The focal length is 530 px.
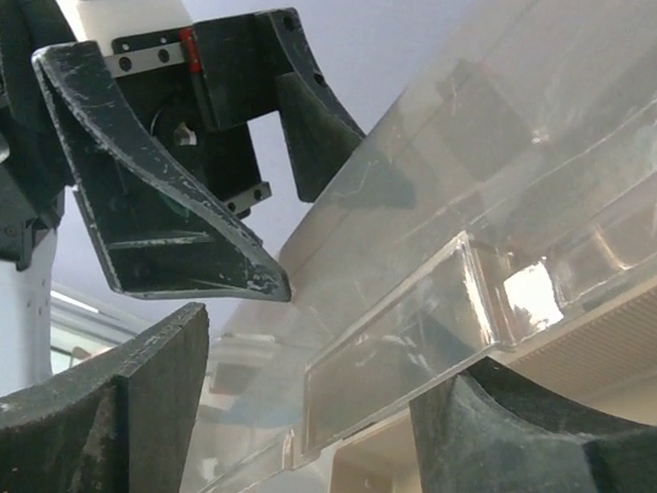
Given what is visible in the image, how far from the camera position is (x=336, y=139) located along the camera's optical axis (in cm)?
26.3

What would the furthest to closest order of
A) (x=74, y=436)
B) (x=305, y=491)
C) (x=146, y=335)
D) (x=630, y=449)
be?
(x=305, y=491)
(x=146, y=335)
(x=74, y=436)
(x=630, y=449)

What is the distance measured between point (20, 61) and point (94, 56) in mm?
105

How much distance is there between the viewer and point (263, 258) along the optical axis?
0.615ft

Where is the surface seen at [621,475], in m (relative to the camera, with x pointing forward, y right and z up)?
(0.045, 0.025, -0.019)

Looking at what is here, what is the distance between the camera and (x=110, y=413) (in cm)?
8.0

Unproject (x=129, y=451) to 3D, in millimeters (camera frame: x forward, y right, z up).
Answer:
(88, -34, -34)

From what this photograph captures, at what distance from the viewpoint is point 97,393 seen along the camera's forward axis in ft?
0.266

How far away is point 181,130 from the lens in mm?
254

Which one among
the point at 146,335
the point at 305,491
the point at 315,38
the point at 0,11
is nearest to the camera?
the point at 146,335

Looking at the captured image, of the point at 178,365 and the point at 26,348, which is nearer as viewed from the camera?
the point at 178,365

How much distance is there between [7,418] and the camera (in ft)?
0.217

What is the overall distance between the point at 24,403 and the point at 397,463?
438 millimetres

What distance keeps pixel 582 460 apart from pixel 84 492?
63 mm

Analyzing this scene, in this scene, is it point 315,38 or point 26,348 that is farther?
point 315,38

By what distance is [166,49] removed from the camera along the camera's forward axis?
9.34 inches

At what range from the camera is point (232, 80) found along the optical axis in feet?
0.853

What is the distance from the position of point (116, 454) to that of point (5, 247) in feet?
0.975

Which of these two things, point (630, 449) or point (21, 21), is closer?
point (630, 449)

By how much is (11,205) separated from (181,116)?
13.2 centimetres

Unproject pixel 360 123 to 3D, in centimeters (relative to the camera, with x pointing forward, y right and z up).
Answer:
(59.1, 3.6, 13.7)

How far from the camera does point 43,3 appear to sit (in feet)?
0.844

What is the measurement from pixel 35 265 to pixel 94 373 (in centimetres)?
30.3
